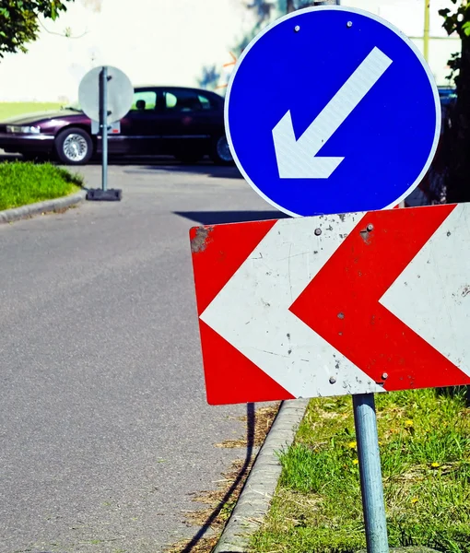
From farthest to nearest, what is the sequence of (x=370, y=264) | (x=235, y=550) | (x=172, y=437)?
(x=172, y=437)
(x=235, y=550)
(x=370, y=264)

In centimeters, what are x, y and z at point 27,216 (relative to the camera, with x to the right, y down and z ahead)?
(-265, -77, 2387)

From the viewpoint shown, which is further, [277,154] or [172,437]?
[172,437]

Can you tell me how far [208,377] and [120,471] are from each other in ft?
10.1

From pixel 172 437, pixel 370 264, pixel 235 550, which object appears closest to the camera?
pixel 370 264

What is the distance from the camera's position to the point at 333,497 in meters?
7.16

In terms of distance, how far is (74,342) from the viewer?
12330 mm

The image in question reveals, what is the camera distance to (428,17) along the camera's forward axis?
58.0 metres

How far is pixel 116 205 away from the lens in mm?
26545

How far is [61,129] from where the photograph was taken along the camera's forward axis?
123ft

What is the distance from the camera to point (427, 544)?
628cm

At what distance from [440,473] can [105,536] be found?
146cm

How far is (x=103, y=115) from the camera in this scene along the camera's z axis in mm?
26117

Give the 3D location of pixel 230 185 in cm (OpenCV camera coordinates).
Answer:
(-7, -160, 3293)

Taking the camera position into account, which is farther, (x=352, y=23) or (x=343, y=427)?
(x=343, y=427)

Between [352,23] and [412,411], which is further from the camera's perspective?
[412,411]

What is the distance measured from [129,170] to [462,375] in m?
31.9

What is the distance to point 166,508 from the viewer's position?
7418mm

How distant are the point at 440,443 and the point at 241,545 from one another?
1.95 m

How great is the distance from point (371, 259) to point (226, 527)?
187cm

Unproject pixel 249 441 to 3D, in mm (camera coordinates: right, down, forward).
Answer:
(68, 790, 8935)

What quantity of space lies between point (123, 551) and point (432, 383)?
1887 millimetres

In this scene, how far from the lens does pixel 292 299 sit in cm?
510
